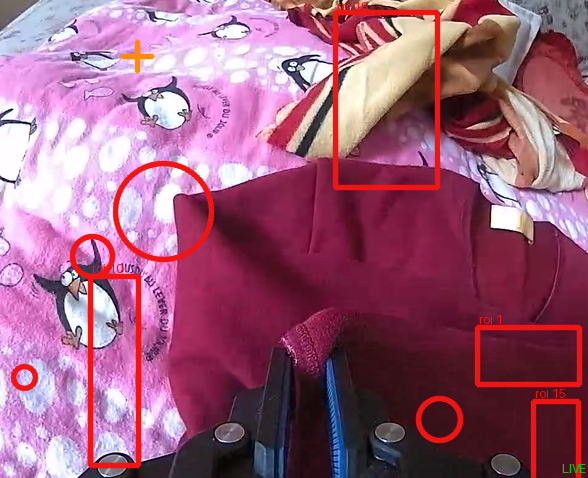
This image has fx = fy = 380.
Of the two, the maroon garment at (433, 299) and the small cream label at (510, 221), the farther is the small cream label.
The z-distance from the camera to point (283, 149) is 22.9 centimetres.
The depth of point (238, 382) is 15.4 centimetres.
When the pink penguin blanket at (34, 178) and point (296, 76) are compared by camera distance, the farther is point (296, 76).
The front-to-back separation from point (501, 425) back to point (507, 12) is 10.9 centimetres.
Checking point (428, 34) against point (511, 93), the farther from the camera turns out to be point (511, 93).
